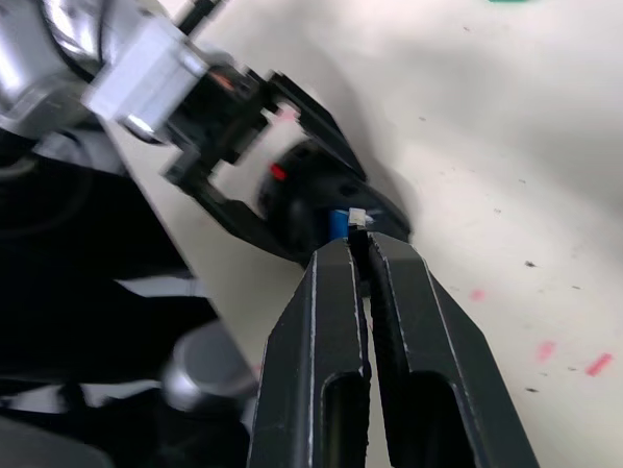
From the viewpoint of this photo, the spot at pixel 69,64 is 22.2cm away.
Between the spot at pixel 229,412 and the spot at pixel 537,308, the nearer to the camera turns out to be the spot at pixel 537,308.
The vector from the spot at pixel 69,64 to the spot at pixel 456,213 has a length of 22.4cm.
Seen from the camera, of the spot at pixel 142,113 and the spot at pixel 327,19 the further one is the spot at pixel 327,19.
